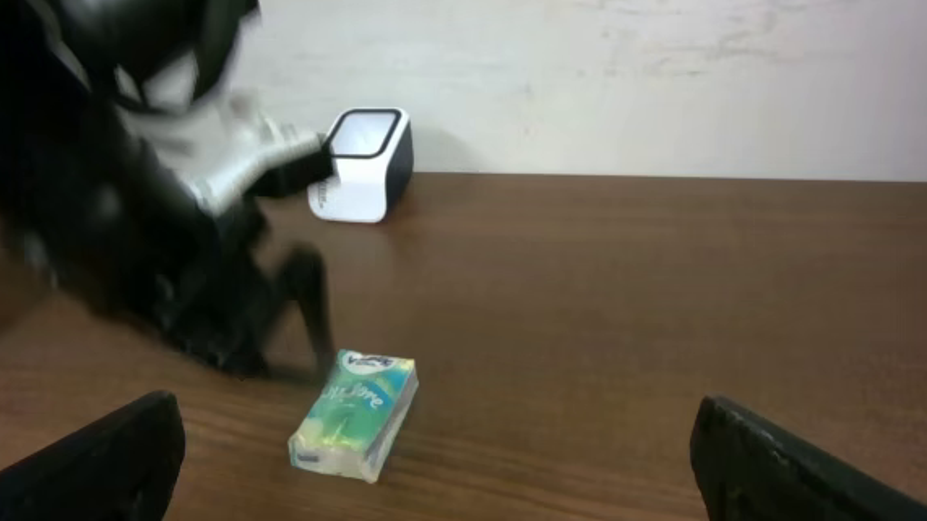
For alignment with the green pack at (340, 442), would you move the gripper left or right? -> Left
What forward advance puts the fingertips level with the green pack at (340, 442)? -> About 0.132 meters
